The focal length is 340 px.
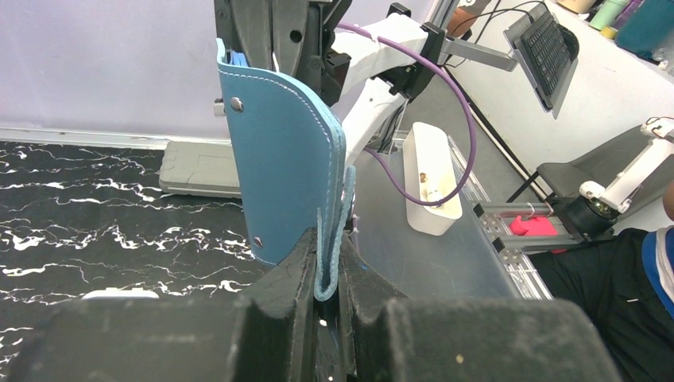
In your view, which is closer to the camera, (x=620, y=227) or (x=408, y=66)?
(x=408, y=66)

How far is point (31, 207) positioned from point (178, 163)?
0.832 feet

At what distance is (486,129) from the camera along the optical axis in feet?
9.45

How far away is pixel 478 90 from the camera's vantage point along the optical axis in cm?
303.8

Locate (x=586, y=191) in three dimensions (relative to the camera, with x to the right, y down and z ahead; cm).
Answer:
(69.2, -0.8, 91.7)

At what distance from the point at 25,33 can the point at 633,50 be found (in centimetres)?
267.8

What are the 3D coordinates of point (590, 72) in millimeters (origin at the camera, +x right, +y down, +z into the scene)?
(1617, -756, 2114)

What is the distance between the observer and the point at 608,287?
0.85m

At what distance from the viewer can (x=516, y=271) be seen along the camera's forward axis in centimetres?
81.7

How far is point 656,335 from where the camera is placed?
0.76m

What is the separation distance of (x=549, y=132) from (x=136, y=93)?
253.9 centimetres

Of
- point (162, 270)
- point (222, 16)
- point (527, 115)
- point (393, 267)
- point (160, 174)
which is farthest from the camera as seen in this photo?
point (527, 115)

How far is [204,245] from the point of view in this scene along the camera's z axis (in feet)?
2.10

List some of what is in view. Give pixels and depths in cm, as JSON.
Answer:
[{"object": "white oblong tray", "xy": [429, 179], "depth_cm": 81.8}]

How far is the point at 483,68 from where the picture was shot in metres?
2.98

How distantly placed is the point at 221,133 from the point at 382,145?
43.8cm

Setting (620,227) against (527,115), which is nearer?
(620,227)

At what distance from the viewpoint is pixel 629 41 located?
1931 millimetres
